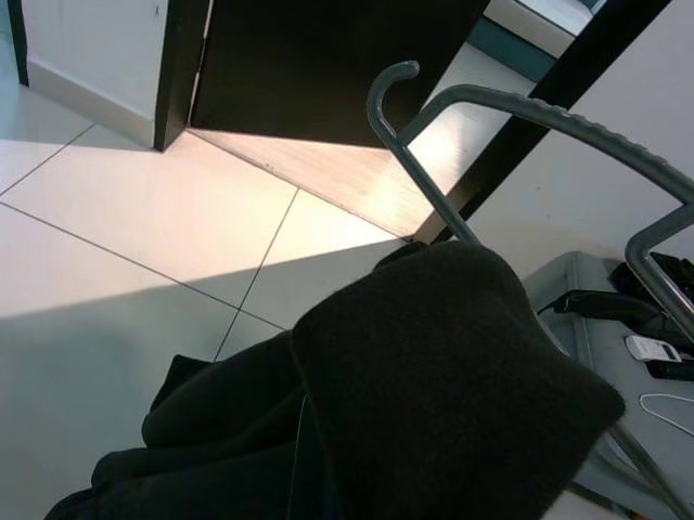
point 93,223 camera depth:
101.6 cm
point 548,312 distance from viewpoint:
109.7 cm
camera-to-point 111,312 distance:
91.2 cm
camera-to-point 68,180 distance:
103.9 cm
